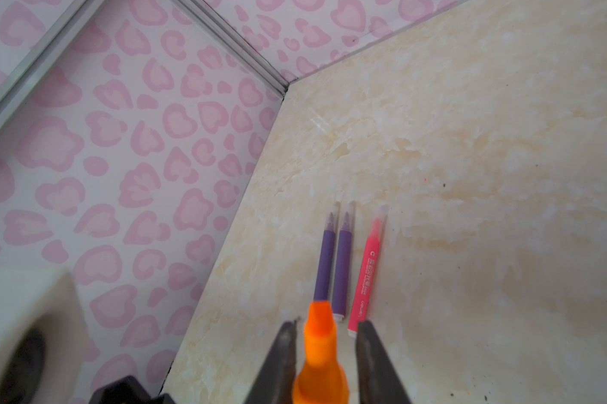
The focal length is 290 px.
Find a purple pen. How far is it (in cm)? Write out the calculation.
Location: (345, 235)
Edge pixels: (337, 320), (349, 204)
Apparent span = sqrt((349 - 337)^2 + (320 - 204)^2) = 117 px
Real span ≈ 13.6 cm
Distance from the camera = focal length * real span / apparent span = 290 * 13.6 / 117 = 33.7 cm
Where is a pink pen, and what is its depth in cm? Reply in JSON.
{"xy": [379, 218], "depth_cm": 35.3}
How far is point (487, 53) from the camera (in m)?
0.357
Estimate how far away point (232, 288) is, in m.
0.498
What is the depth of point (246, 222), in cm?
56.8
